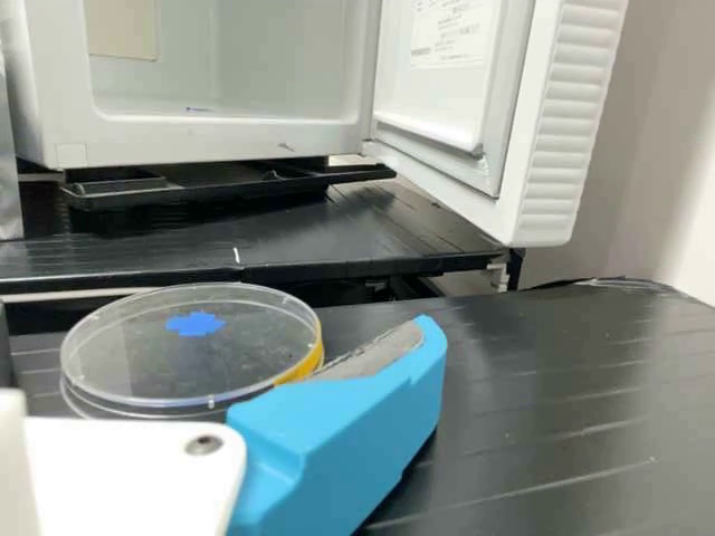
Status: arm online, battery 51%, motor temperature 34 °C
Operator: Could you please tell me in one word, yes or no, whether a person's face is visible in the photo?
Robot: No
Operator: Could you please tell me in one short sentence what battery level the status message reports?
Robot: The battery level is 51%.
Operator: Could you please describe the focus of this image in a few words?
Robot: Slightly soft and blurry
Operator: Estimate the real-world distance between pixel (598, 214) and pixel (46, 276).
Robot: 0.352 metres
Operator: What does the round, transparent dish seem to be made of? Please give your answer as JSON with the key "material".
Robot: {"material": "clear plastic or glass"}
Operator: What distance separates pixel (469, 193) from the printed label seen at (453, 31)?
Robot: 0.115 metres
